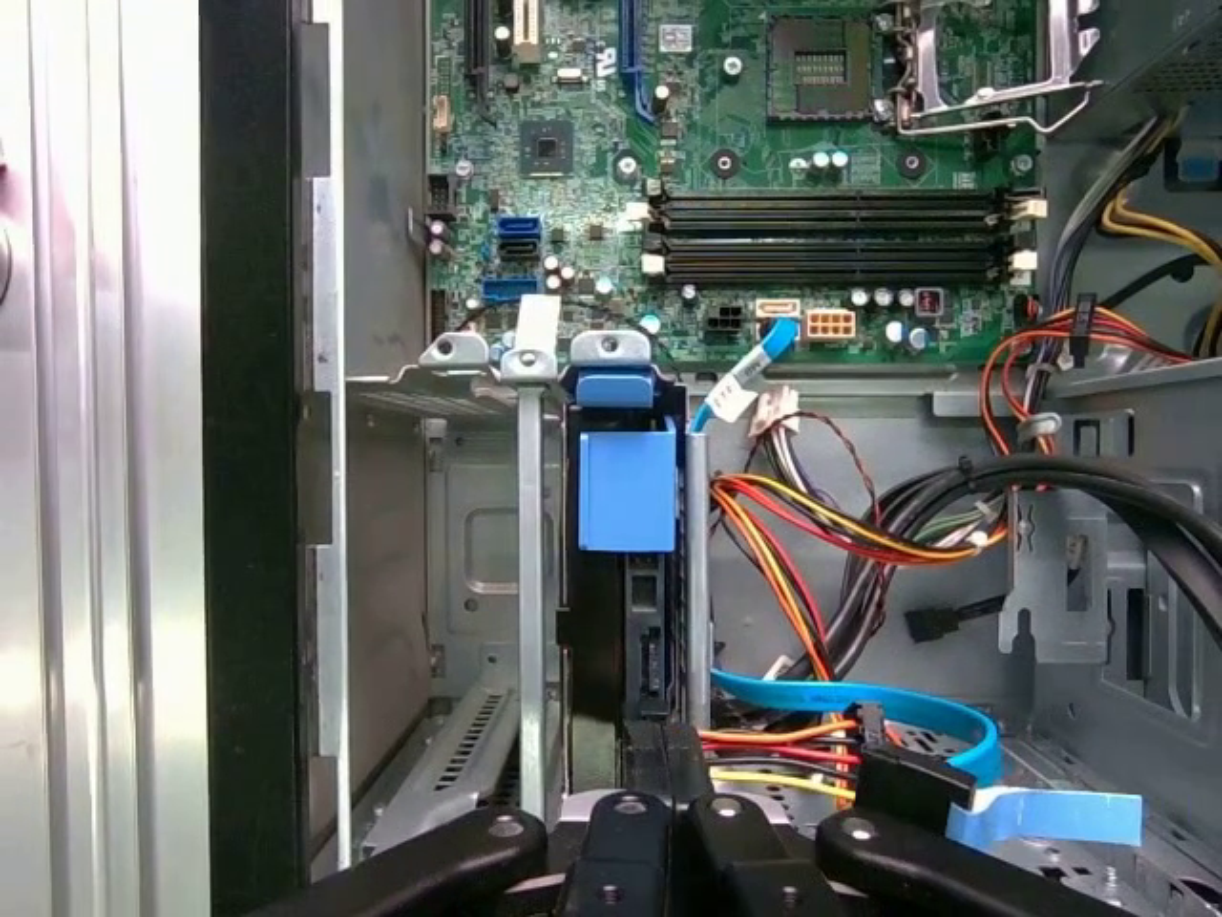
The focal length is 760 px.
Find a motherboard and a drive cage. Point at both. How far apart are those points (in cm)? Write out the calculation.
Motherboard: pixel (821, 115), depth ≈ 29.6 cm
Drive cage: pixel (533, 593), depth ≈ 16.8 cm
Gap across the image ≈ 19.5 cm
Depth gap = 29.6 − 16.8 = 12.8 cm
Distance = √(gap across the image² + depth gap²) = √(19.5² + 12.8²) = 23.3 cm
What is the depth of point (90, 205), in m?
0.33
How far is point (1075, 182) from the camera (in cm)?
30.6
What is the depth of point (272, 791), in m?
0.15
